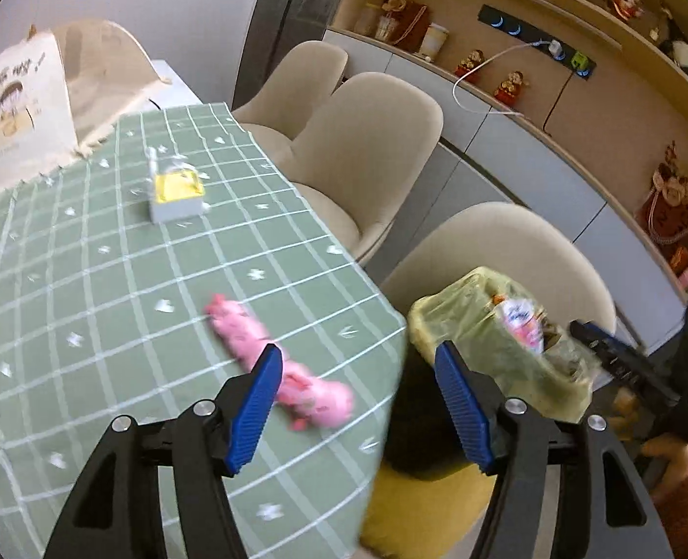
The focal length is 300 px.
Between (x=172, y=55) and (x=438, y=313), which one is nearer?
(x=438, y=313)

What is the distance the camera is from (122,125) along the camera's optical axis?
15.28 inches

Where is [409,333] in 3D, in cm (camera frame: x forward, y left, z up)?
(30.8, -6.9, -5.8)

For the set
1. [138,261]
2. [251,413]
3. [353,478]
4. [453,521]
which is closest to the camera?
[251,413]

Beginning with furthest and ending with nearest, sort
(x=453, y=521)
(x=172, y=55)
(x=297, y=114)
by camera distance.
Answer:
(x=172, y=55) > (x=297, y=114) > (x=453, y=521)

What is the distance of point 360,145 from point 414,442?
2.569ft

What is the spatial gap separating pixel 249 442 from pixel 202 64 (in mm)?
2177

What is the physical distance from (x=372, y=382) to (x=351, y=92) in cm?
86.8

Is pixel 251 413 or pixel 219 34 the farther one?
pixel 219 34

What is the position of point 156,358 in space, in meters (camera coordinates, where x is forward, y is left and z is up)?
(0.208, 0.156, -0.066)

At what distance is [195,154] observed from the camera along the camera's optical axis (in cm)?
39.0

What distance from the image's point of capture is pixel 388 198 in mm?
807

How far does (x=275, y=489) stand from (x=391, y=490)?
0.28m

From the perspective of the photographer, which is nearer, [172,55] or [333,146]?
[333,146]

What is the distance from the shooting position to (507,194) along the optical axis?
74.8 centimetres

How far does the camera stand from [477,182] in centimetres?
80.2

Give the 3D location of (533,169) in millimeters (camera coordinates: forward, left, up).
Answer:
(659, -516, 301)

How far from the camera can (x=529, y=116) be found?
2.627 ft

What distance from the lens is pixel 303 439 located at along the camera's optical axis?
21.0 cm

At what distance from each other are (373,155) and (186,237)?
65.9 centimetres

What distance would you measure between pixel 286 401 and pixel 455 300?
8.02 inches

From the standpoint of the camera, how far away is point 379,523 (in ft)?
1.15

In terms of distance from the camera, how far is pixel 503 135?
68.5 centimetres
